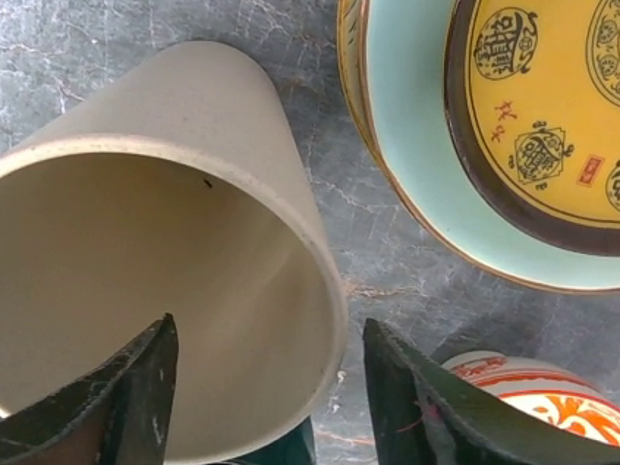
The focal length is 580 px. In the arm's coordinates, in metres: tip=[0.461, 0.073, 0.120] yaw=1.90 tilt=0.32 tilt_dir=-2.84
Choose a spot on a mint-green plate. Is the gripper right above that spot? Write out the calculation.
Mint-green plate: pixel (427, 91)
Where the gripper would land: (269, 324)
Gap right in the image: about 0.052 m
Gap up in the image: about 0.043 m
Image right, in the arm's axes = (cos(yaw), sin(yaw)) = (cos(1.90), sin(1.90)) = (-0.323, 0.946)
Image up, in the arm's axes = (-sin(yaw), cos(yaw)) = (-0.946, -0.323)
Move = gap right * image right + gap up * image up = 0.052 * (-0.323, 0.946) + 0.043 * (-0.946, -0.323) = (-0.057, 0.035) m
Target = tip + move = (0.461, 0.073) + (-0.057, 0.035) = (0.404, 0.108) m
Length of the move = sqrt((-0.057)^2 + 0.035^2) = 0.067 m
Lined up (within 0.02 m)? 0.067 >= 0.02, so no
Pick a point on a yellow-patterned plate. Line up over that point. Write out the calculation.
Yellow-patterned plate: pixel (603, 62)
Where the gripper would land: (269, 324)
Gap right in the image: about 0.110 m
Gap up in the image: about 0.051 m
Image right, in the arm's axes = (cos(yaw), sin(yaw)) = (cos(1.90), sin(1.90)) = (-0.323, 0.946)
Image up, in the arm's axes = (-sin(yaw), cos(yaw)) = (-0.946, -0.323)
Move = gap right * image right + gap up * image up = 0.110 * (-0.323, 0.946) + 0.051 * (-0.946, -0.323) = (-0.084, 0.088) m
Target = tip + move = (0.461, 0.073) + (-0.084, 0.088) = (0.377, 0.161) m
Length of the move = sqrt((-0.084)^2 + 0.088^2) = 0.122 m
Already lined up (within 0.02 m)? 0.122 >= 0.02, so no
